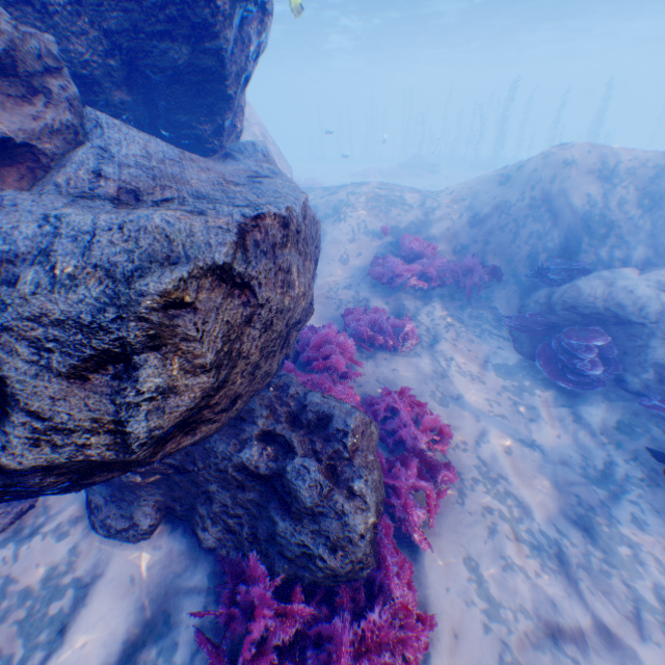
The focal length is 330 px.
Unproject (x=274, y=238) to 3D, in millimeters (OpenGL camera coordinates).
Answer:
(-580, 945, -3342)

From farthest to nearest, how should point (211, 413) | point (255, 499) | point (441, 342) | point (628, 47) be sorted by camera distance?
point (628, 47) > point (441, 342) > point (255, 499) > point (211, 413)

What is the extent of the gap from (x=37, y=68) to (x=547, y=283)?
9.74 metres

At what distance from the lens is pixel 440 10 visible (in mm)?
28812

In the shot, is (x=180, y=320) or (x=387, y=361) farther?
(x=387, y=361)

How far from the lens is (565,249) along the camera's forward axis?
8891mm

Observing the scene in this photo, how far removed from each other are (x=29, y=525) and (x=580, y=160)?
537 inches

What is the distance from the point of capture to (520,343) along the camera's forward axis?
7762 millimetres

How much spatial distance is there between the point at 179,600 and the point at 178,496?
945mm

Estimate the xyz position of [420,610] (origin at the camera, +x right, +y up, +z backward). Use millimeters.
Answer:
(836, -2645, -3164)

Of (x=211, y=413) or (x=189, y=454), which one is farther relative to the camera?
(x=189, y=454)

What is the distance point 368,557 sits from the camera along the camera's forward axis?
3199 mm

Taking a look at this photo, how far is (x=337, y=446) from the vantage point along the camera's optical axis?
345cm

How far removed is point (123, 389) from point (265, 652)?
248 cm

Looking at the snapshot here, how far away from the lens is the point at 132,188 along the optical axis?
11.4 feet

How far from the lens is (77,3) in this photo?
404 cm

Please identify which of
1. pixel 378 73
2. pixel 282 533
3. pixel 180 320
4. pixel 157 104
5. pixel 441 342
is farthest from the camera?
pixel 378 73

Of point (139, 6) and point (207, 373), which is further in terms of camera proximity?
point (139, 6)

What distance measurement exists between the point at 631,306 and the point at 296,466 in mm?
7564

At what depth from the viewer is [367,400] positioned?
5566 millimetres

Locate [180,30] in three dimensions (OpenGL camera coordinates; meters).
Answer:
(-2.09, 4.14, -4.56)

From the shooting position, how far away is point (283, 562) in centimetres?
322

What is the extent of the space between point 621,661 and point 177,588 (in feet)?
14.7
